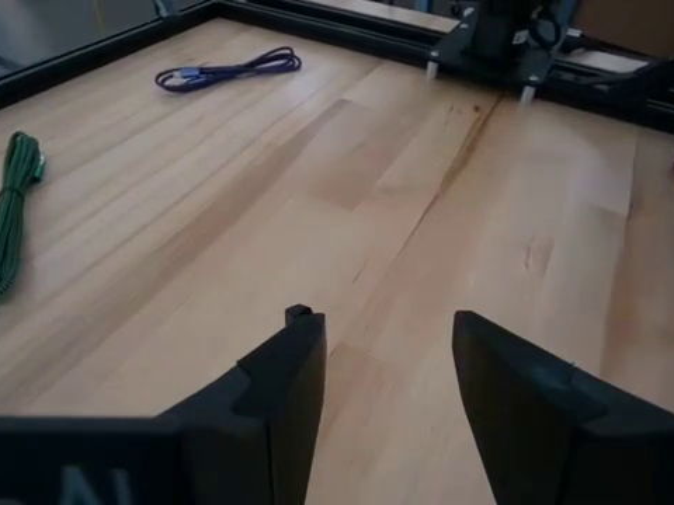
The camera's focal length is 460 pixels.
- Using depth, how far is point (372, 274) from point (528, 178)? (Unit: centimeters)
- 17.8 cm
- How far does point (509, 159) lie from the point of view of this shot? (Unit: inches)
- 15.6 in
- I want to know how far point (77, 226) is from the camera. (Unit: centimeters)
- 31.7 cm
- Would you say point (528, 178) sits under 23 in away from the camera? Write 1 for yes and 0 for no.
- 1
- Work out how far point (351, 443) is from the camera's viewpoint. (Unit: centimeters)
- 21.6 cm
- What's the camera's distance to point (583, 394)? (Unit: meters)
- 0.065 m
